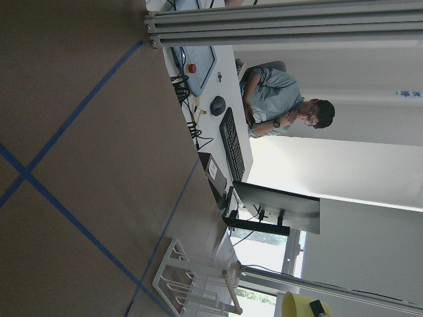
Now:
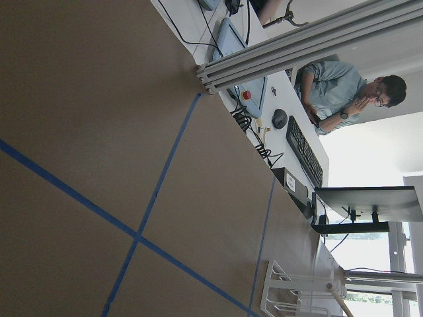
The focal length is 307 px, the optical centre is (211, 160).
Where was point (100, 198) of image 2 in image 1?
out of view
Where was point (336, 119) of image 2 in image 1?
[268, 126]
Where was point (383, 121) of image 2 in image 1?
[308, 139]
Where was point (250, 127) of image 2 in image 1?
[186, 102]
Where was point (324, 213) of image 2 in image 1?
[236, 209]
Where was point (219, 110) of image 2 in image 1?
[158, 68]
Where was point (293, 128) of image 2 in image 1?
[228, 120]
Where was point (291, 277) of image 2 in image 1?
[190, 258]
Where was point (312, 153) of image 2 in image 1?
[239, 150]
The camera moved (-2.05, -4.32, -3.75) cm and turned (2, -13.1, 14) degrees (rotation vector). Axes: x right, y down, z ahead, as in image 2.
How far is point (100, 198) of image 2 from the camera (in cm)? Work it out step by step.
In image 1: out of view, so can't triangulate
Estimated depth ≈ 45.0 cm
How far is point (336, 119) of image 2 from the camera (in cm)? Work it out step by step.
In image 1: (268, 126)
Lens distortion: small
With the camera's turn undone = (268, 126) rotated by (-2, 13.1, -14) degrees = (334, 112)
Shift in y = 112 - 119 = -7 px, too small to triangulate
Estimated depth ≈ 210.9 cm
